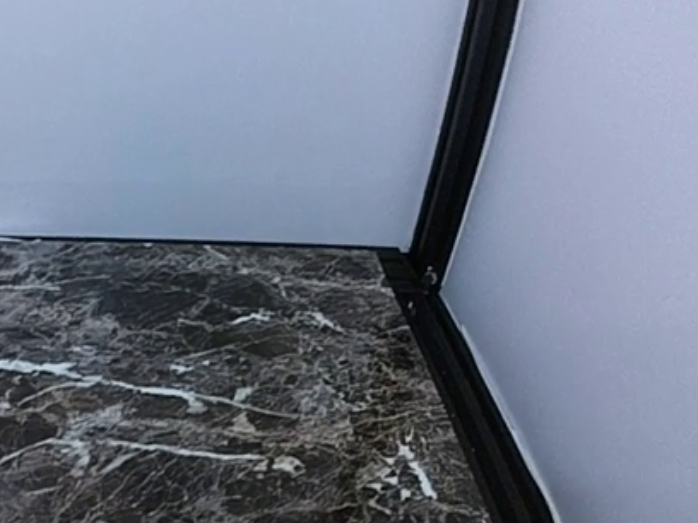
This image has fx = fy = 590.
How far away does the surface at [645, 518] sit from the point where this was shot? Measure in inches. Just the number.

10.7

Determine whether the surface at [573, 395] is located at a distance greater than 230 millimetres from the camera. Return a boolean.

true

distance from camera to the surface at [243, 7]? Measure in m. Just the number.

0.402

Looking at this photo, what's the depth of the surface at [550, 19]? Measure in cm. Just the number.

39.2

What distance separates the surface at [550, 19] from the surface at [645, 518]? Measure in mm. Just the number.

333

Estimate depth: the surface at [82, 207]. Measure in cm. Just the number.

45.4

